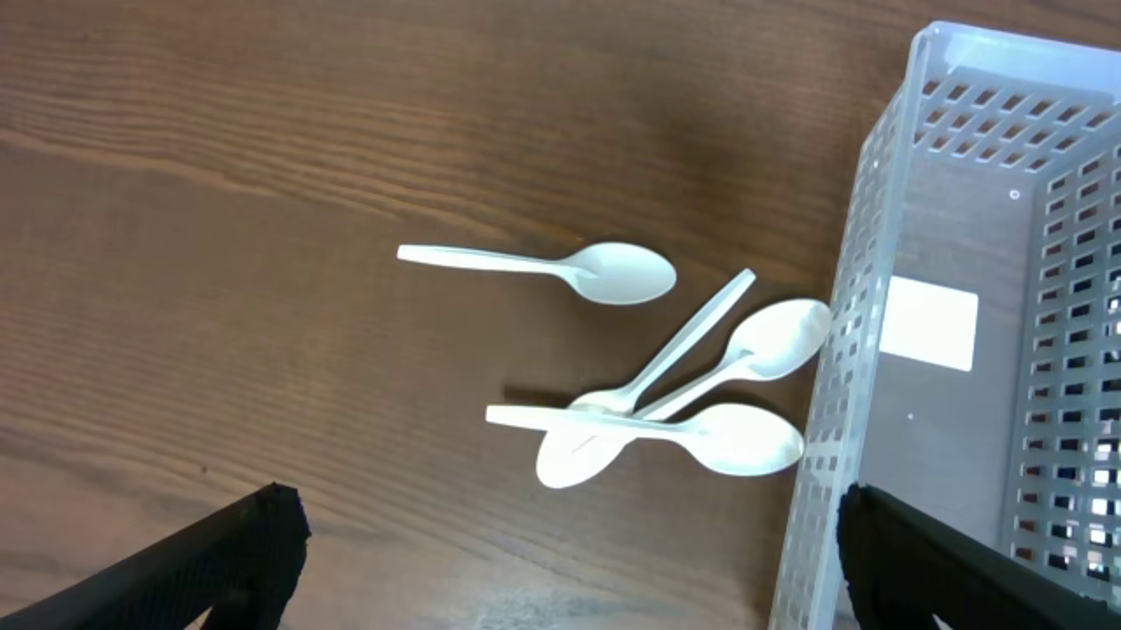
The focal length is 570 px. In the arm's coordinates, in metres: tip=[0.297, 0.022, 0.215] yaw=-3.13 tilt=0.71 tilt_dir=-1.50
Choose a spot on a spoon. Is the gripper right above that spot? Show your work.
Spoon: at (617, 272)
Where the gripper would land: (583, 481)
Offset right in the image ≈ 0.020 m
Offset up in the image ≈ 0.117 m
Image right, in the arm's axes = (cos(yaw), sin(yaw)) = (cos(-3.13), sin(-3.13)) = (-1.000, -0.012)
Image up, in the arm's axes = (-sin(yaw), cos(yaw)) = (0.012, -1.000)
Move = offset right * image right + offset up * image up = 0.020 * (-1.000, -0.012) + 0.117 * (0.012, -1.000) = (-0.019, -0.117) m
New position = tip + move = (0.297, 0.022) + (-0.019, -0.117) = (0.278, -0.095) m
Length of the move = sqrt((-0.019)^2 + (-0.117)^2) = 0.119 m
Lined up (within 0.02 m)? 0.119 >= 0.02, so no
